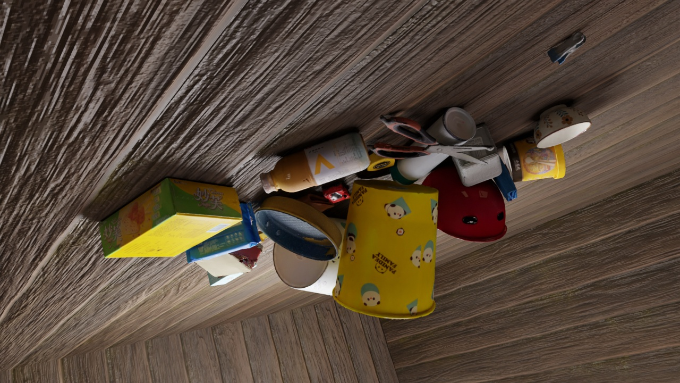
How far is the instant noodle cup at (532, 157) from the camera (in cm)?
115.1
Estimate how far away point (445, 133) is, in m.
0.914
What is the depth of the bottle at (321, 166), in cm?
84.1
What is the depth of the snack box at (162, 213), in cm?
88.9
